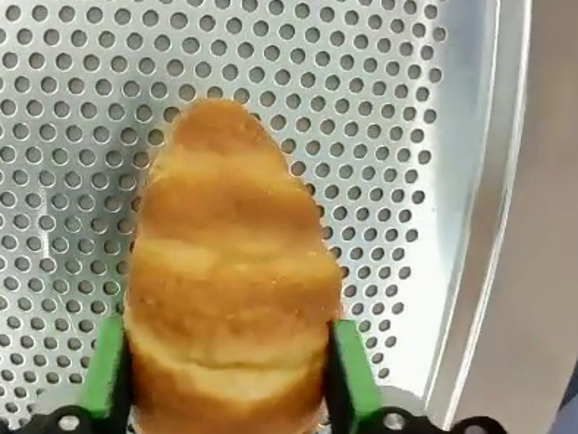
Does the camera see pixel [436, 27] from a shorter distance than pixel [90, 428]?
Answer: No
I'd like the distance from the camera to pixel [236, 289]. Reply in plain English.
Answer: Pixel [236, 289] lies at roughly 0.120 m from the camera.
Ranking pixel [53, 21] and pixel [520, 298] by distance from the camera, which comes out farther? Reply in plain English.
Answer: Of pixel [53, 21] and pixel [520, 298], the one farther from the camera is pixel [520, 298].
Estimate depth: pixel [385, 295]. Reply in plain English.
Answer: In camera coordinates, pixel [385, 295] has a depth of 0.189 m.
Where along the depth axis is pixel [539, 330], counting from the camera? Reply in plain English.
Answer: The scene depth at pixel [539, 330] is 0.219 m.
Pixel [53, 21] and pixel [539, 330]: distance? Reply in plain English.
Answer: The distance separating pixel [53, 21] and pixel [539, 330] is roughly 0.226 m.
